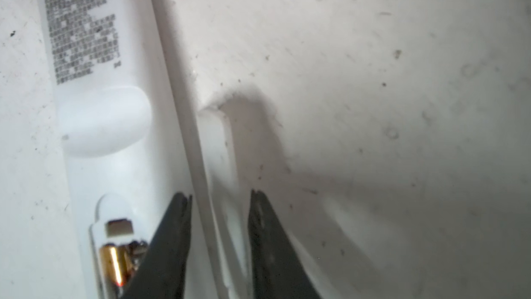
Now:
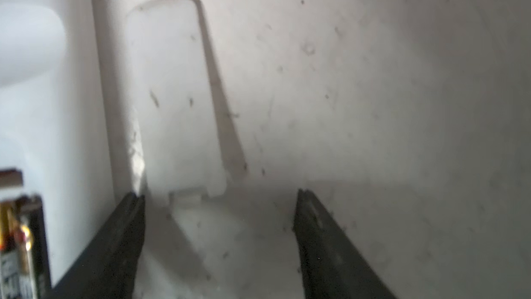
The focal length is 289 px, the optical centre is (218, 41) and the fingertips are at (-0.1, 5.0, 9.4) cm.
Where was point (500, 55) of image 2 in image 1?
out of view
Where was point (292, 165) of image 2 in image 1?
[375, 251]
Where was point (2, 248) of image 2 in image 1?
[123, 284]
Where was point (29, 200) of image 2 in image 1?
[138, 244]
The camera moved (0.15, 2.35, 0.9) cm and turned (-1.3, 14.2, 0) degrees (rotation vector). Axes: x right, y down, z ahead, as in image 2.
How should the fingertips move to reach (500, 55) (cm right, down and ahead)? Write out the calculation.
Match in image 1: out of view, so can't triangulate
Depth by eye ≈ 9.5 cm
Right of the camera = (x - centre x) · depth / focal length = (500 - 218) · 9.5 / 289 = 9.3 cm
Down from the camera = (y - centre y) · depth / focal length = (55 - 41) · 9.5 / 289 = 0.5 cm
Offset = (right, down, depth) - fingertips = (9.3, 0.5, 9.5) - (-0.1, 5.0, 9.4) = (9.4, -4.5, 0.1) cm
Is that point where the fingertips would close? no
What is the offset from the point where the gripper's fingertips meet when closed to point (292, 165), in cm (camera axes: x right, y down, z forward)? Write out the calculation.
Match in image 1: (375, 251)
Lens distortion: small, but non-square pixels can throw off triangulation
Depth by eye ≈ 9.8 cm
Right of the camera ≈ 2.5 cm
Down from the camera ≈ 3.9 cm
Offset = (right, down, depth) - fingertips = (2.5, 3.9, 9.8) - (-0.1, 5.0, 9.4) = (2.6, -1.1, 0.4) cm
Is that point where the fingertips would close? maybe
